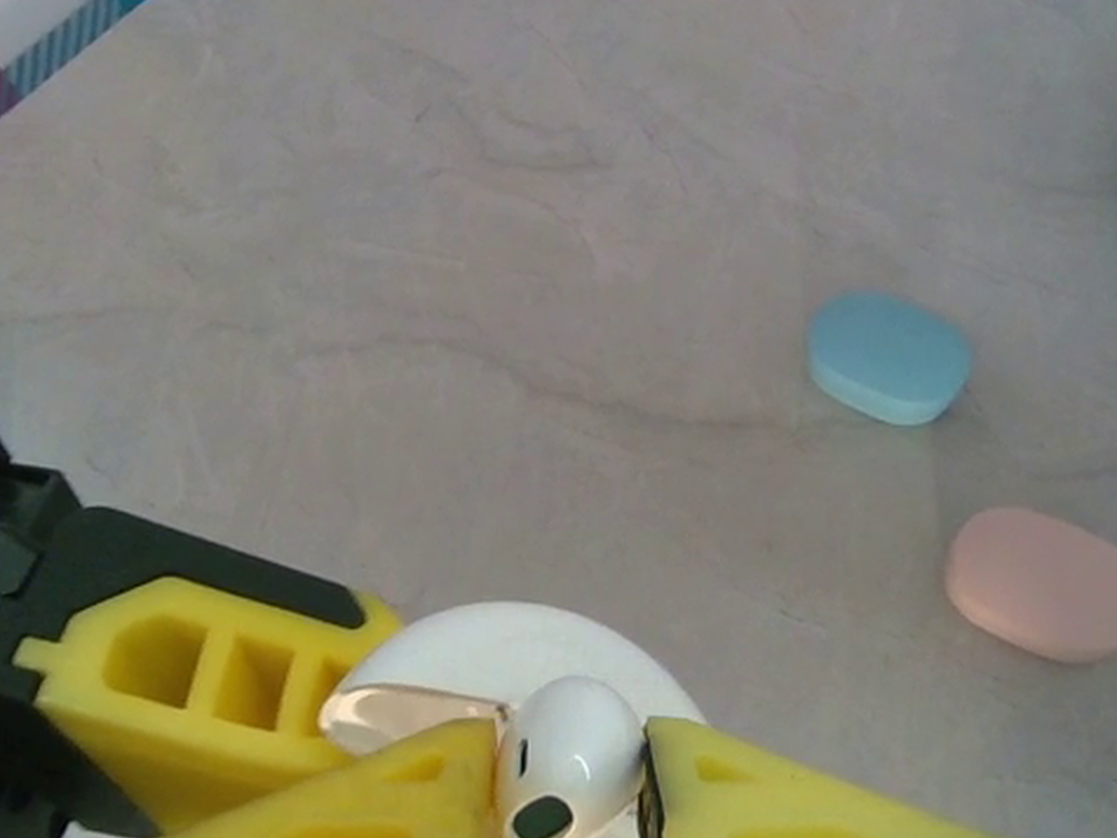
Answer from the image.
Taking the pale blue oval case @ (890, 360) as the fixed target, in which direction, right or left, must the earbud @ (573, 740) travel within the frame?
right
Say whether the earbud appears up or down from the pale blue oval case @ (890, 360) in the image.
down
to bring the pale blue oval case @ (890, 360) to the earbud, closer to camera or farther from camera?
closer
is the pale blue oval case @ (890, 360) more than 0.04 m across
yes
